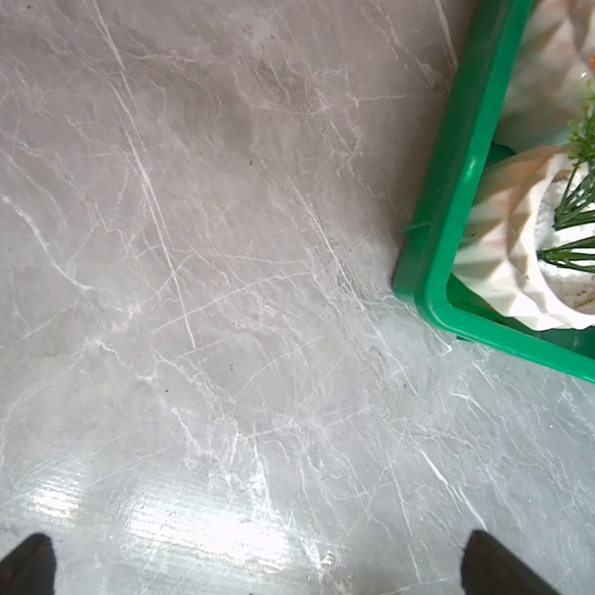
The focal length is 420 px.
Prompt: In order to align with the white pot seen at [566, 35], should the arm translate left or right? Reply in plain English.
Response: Horizontally, the white pot seen at [566, 35] is offset from the gripper to the right.

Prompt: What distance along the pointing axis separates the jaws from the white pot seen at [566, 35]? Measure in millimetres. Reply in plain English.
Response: Counting only the direction the gripper points, the white pot seen at [566, 35] is ahead of the jaw tips by 174 millimetres.

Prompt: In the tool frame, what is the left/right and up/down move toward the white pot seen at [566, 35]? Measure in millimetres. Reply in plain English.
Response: The sideways and vertical offset from the gripper's axis to the white pot seen at [566, 35] is 147 millimetres to the right and 112 millimetres up.

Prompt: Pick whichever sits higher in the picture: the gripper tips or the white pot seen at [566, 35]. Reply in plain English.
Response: The white pot seen at [566, 35] is higher in the picture.

